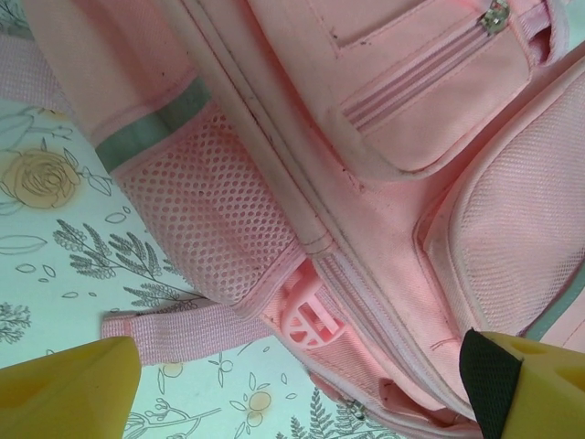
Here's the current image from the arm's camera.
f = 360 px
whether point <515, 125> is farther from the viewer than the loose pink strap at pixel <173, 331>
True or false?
false

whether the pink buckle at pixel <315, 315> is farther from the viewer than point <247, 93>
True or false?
true

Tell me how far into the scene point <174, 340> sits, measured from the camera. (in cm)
18.3

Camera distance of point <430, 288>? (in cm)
16.4

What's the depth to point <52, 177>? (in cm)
16.1

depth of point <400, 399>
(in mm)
186

